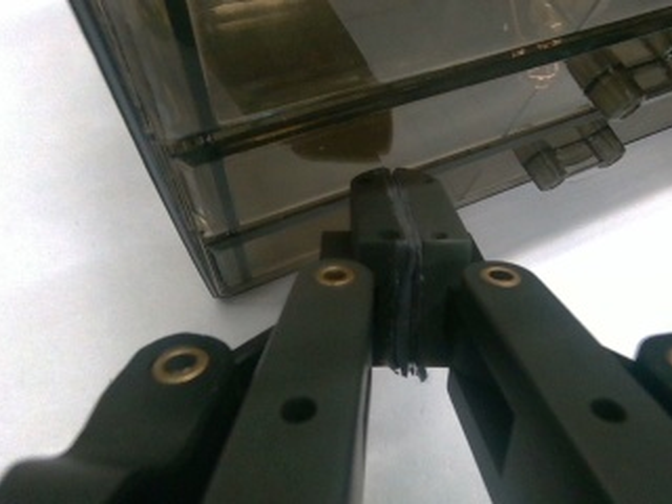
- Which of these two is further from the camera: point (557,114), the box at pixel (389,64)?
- I think point (557,114).
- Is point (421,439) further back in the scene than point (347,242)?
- Yes.
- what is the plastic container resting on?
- it's resting on a plain white surface.
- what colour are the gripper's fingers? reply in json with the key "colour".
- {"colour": "black"}
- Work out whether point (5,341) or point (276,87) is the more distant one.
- The more distant is point (5,341).
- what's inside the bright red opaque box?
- the box isn't red or opaque, it's a smoky see-through one, with something brownish showing through it.
